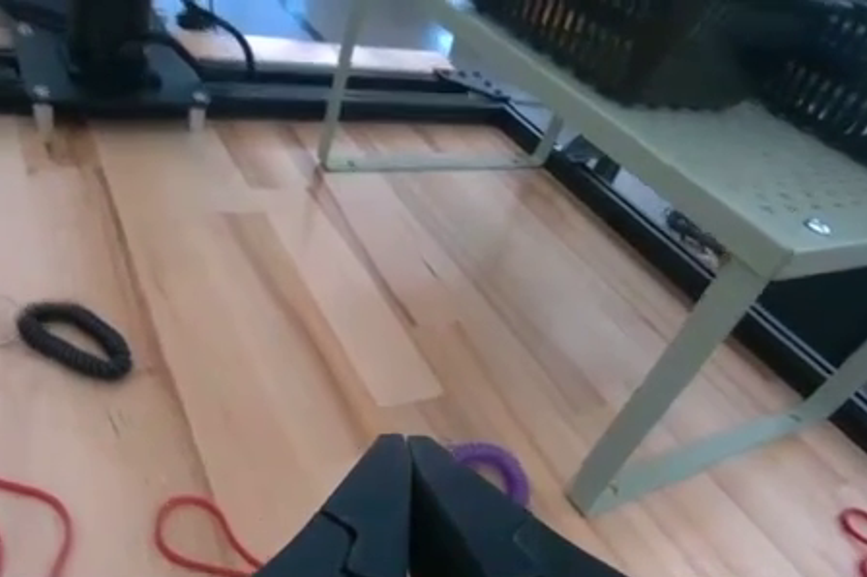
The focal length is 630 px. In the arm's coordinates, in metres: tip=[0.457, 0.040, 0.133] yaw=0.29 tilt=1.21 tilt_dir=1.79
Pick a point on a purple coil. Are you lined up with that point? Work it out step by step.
Purple coil: pixel (490, 455)
Spot straight below the gripper: below the image
Error right in the image ≈ 0.083 m
Error up in the image ≈ 0.121 m
Image right, in the arm's axes = (cos(yaw), sin(yaw)) = (cos(0.29), sin(0.29)) = (0.958, 0.286)
Image up, in the arm's axes = (-sin(yaw), cos(yaw)) = (-0.286, 0.958)
Move = error right × image right + error up × image up = 0.083 × (0.958, 0.286) + 0.121 × (-0.286, 0.958) = (0.045, 0.140) m
Target = tip + move = (0.457, 0.040) + (0.045, 0.140) = (0.502, 0.180) m
Length of the move = √(0.045² + 0.140²) = 0.147 m
Lined up (within 0.02 m)? 0.147 ≥ 0.02, so no
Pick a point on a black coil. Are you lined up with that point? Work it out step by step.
Black coil: pixel (109, 368)
Spot straight below the gripper: below the image
Error right in the image ≈ -0.099 m
Error up in the image ≈ 0.140 m
Image right, in the arm's axes = (cos(yaw), sin(yaw)) = (cos(0.29), sin(0.29)) = (0.958, 0.286)
Image up, in the arm's axes = (-sin(yaw), cos(yaw)) = (-0.286, 0.958)
Move = error right × image right + error up × image up = -0.099 × (0.958, 0.286) + 0.140 × (-0.286, 0.958) = (-0.135, 0.106) m
Target = tip + move = (0.457, 0.040) + (-0.135, 0.106) = (0.322, 0.146) m
Length of the move = √((-0.135)² + 0.106²) = 0.172 m
Lined up (within 0.02 m)? 0.172 ≥ 0.02, so no
